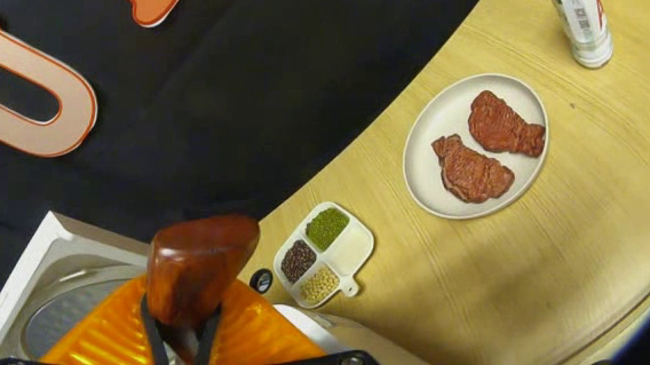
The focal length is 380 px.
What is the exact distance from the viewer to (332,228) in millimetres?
578

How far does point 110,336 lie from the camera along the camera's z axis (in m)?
0.09

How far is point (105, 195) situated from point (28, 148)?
21.7cm

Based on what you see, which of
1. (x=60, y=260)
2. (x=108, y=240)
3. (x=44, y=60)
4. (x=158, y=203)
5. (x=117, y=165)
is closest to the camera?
(x=60, y=260)

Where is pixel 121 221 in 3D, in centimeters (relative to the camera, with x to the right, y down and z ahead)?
(-47.1, 12.4, 77.3)

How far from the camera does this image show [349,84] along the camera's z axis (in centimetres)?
66.3

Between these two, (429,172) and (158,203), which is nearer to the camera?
(429,172)

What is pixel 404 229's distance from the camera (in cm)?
49.8

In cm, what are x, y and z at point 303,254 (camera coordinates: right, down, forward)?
(-2.7, 13.3, 59.1)

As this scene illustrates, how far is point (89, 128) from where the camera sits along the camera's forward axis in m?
0.55

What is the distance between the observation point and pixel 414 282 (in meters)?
0.45

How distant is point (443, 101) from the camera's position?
508mm

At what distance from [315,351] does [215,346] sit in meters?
0.03

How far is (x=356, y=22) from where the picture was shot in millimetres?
576

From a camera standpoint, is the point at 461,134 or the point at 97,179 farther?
the point at 97,179

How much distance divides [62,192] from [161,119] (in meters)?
0.33

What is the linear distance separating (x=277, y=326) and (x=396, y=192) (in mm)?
444
